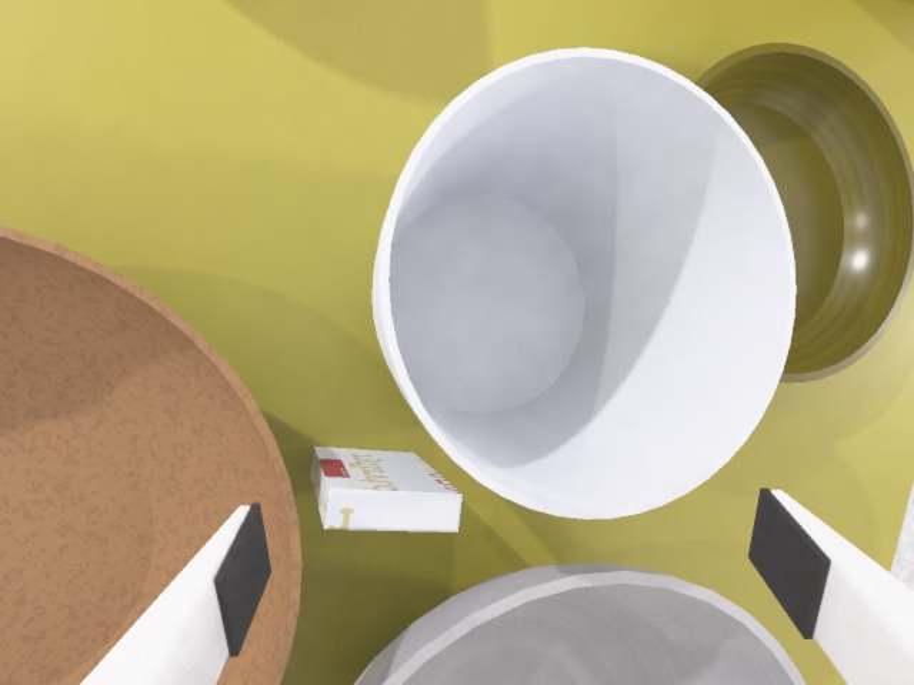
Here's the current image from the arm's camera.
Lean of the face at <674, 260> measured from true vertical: 8°
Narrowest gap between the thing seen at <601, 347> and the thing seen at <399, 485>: 0.8 cm
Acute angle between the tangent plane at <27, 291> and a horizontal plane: 41°
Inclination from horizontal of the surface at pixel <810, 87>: 65°
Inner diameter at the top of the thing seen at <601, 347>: 9.1 cm
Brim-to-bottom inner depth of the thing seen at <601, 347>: 7.4 cm
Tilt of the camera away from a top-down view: 17°
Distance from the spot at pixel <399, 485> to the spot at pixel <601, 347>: 8.4 cm
